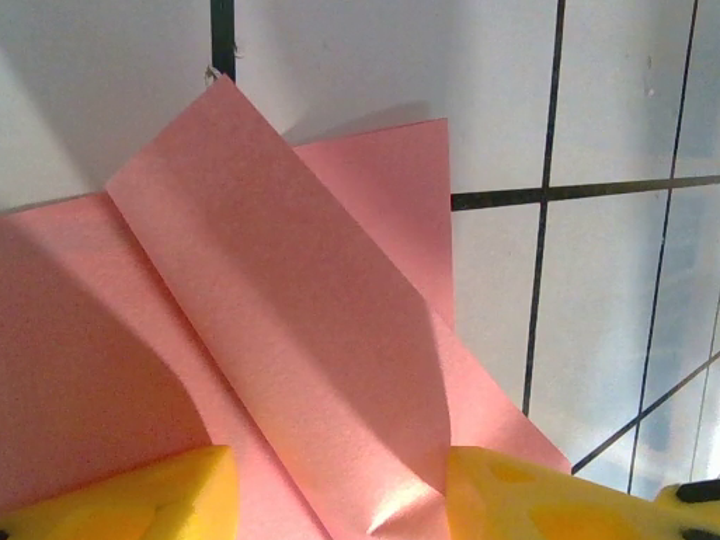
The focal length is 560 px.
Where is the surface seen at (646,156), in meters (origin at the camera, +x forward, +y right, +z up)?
(0.200, 0.101, 0.040)

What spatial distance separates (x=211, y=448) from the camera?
3.42 inches

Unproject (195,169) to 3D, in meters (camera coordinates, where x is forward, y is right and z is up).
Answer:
(0.078, -0.024, 0.014)

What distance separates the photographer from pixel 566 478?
7.9cm

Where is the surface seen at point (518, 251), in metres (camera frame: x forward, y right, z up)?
(0.150, 0.042, 0.005)

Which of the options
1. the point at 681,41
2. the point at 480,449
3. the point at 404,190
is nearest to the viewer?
the point at 480,449

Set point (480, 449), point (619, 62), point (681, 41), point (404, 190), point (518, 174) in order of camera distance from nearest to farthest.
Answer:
point (480, 449), point (404, 190), point (518, 174), point (619, 62), point (681, 41)

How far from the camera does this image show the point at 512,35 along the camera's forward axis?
0.132 metres

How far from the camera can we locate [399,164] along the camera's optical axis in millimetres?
111

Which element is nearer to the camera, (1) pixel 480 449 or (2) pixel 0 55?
(2) pixel 0 55

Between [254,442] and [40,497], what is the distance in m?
0.033

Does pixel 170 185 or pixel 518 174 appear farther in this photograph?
pixel 518 174

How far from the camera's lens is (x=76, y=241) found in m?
0.071

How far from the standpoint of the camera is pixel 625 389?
0.741ft

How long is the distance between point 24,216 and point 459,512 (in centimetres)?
7.5

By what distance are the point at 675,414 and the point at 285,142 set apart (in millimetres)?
278

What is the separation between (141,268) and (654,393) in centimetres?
24.7

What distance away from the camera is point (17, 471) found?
0.230 feet

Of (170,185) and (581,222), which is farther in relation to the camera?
(581,222)

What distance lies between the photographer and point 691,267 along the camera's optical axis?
260 mm

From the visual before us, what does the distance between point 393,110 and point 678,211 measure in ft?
0.582

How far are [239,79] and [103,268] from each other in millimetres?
35

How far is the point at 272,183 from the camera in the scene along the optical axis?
83mm
